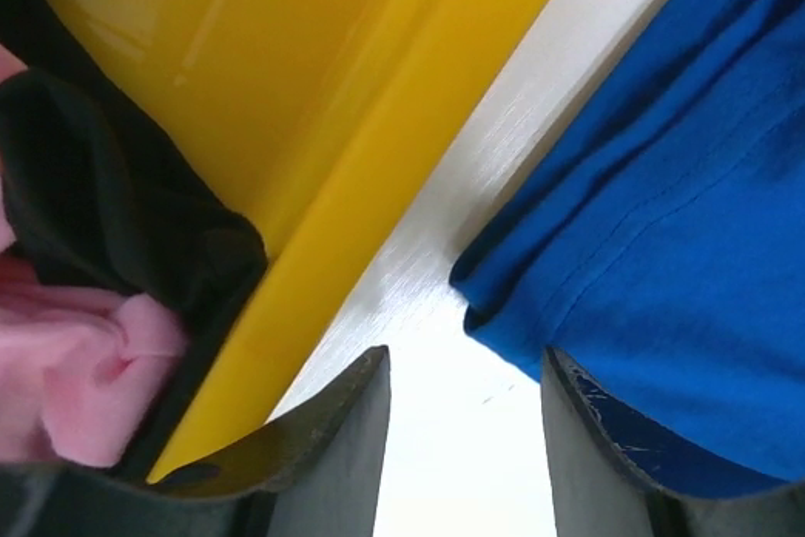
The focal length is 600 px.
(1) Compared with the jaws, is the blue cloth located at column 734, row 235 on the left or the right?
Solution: right
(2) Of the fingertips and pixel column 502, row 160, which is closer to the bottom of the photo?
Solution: the fingertips
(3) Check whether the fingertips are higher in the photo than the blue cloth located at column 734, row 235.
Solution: no
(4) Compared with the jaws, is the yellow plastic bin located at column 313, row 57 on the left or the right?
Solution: left
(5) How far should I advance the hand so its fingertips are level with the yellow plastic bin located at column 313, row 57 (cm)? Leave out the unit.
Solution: 4.1
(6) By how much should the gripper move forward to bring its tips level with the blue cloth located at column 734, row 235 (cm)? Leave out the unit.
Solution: 2.9
